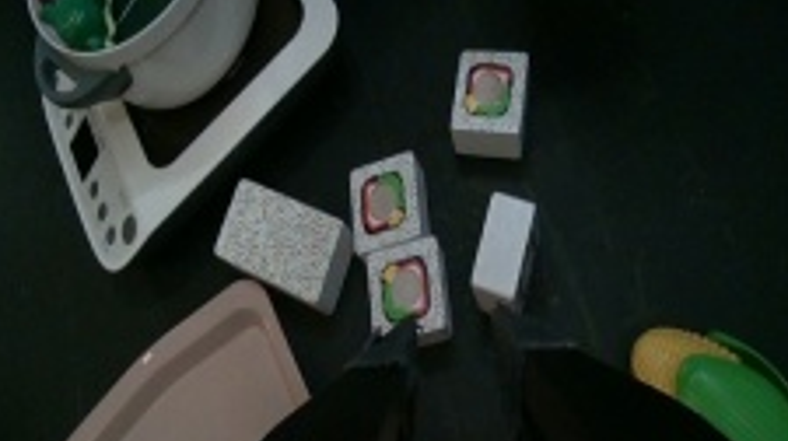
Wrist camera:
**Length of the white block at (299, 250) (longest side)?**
~2.9 inches

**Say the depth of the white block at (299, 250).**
~11.5 inches

